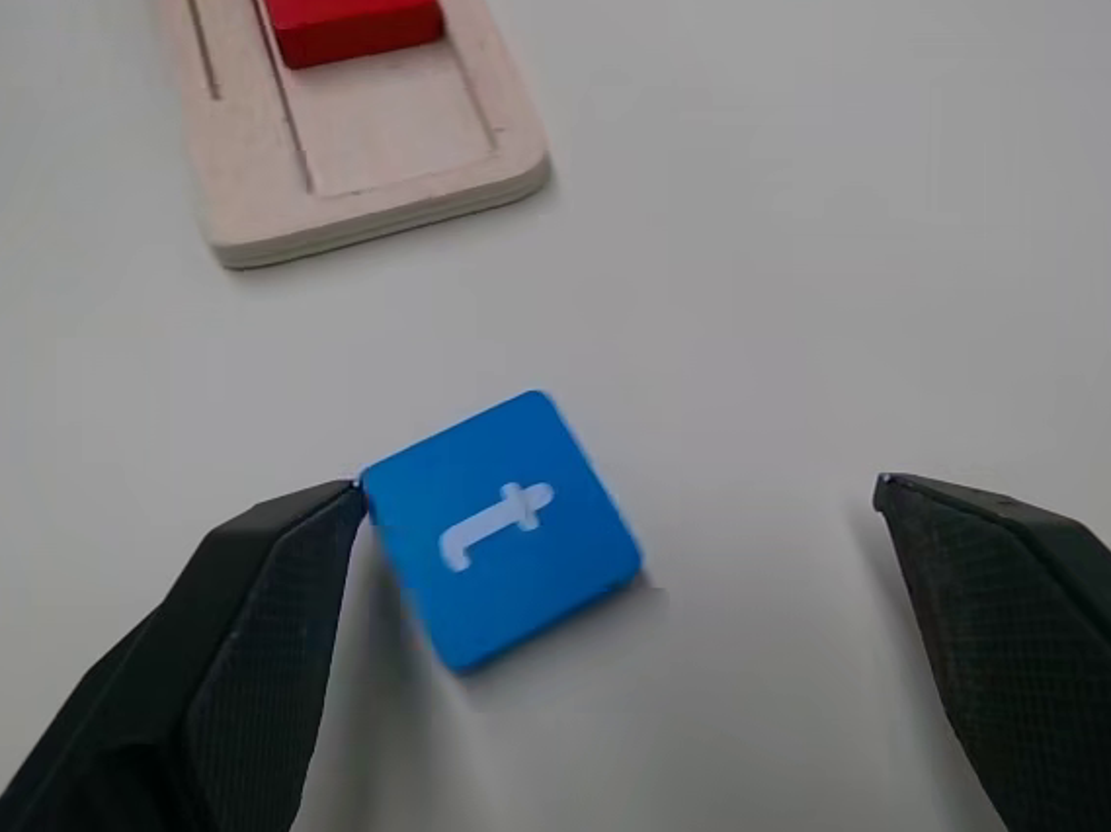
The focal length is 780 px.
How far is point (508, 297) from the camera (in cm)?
13.1
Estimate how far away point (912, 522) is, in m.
0.09
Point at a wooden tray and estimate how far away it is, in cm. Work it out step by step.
Location: (315, 159)
Edges: (185, 119), (507, 54)
Size in pixels = √((507 − 185)² + (119 − 54)²) = 328 px
Real size ≈ 5.8 cm
Distance from the camera = focal length × real size / size in pixels = 780 × 5.8 / 328 = 13.8 cm
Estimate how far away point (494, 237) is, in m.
0.14
